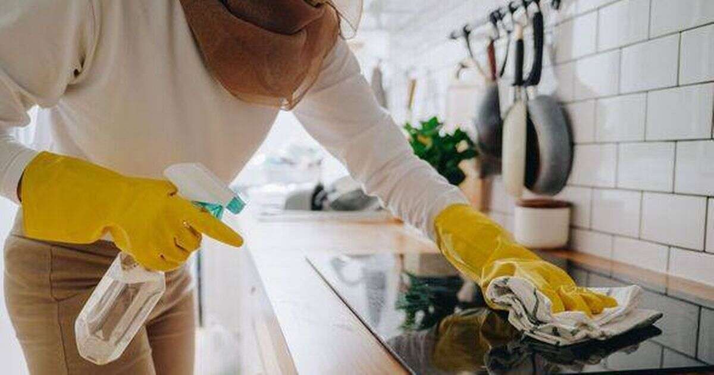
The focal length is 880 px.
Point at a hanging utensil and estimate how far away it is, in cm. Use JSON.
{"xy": [515, 126], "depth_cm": 171.8}
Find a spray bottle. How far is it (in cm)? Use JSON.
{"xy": [140, 281], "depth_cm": 111.7}
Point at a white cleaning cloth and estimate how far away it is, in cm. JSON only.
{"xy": [567, 322], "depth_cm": 105.2}
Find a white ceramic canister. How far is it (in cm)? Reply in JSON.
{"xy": [542, 222], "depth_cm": 165.0}
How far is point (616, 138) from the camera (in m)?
1.540
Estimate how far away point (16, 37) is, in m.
1.014
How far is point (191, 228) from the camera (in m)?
1.024
